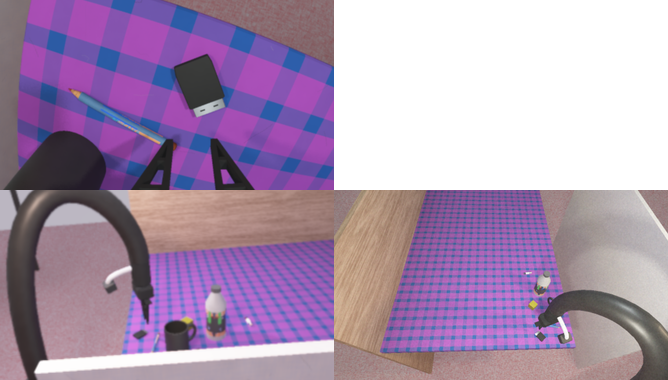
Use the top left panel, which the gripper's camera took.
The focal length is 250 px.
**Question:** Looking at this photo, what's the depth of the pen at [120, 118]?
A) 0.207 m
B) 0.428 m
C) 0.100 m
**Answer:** A

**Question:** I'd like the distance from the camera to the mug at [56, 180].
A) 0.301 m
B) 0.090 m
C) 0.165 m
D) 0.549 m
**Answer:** C

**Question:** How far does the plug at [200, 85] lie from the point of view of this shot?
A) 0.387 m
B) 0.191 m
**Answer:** B

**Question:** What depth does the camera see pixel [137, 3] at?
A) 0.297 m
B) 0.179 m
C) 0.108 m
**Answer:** B

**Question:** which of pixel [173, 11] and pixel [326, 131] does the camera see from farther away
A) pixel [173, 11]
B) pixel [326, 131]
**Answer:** B

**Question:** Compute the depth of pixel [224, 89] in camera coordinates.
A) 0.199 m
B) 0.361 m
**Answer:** A

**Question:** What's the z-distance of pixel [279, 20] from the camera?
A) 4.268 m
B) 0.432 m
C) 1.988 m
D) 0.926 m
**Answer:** D

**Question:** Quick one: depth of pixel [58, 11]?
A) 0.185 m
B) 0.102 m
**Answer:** A

